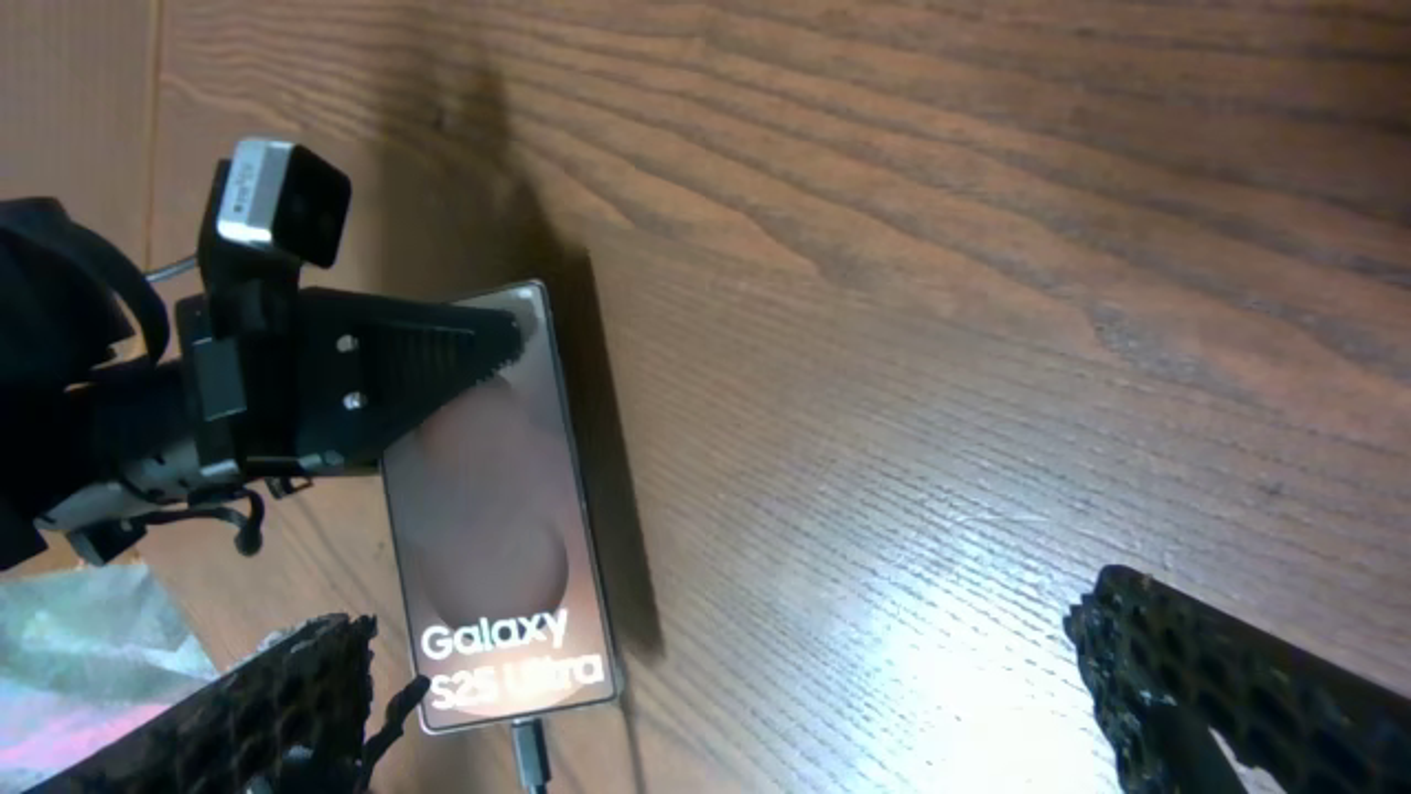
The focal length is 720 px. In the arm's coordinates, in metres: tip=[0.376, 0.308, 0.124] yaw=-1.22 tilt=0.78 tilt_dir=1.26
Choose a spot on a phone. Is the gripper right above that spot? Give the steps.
Phone: pixel (492, 537)
Going straight down, the gripper lands at: (989, 527)
Error right in the image ≈ -0.169 m
Error up in the image ≈ -0.017 m
Image right, in the arm's axes = (cos(yaw), sin(yaw)) = (cos(-1.22), sin(-1.22)) = (0.344, -0.939)
Image up, in the arm's axes = (-sin(yaw), cos(yaw)) = (0.939, 0.344)
Move = error right × image right + error up × image up = -0.169 × (0.344, -0.939) + (-0.017) × (0.939, 0.344) = (-0.074, 0.153) m
Target = tip + move = (0.376, 0.308) + (-0.074, 0.153) = (0.302, 0.461) m
Length of the move = √((-0.074)² + 0.153²) = 0.170 m
Lined up (within 0.02 m)? 0.170 ≥ 0.02, so no
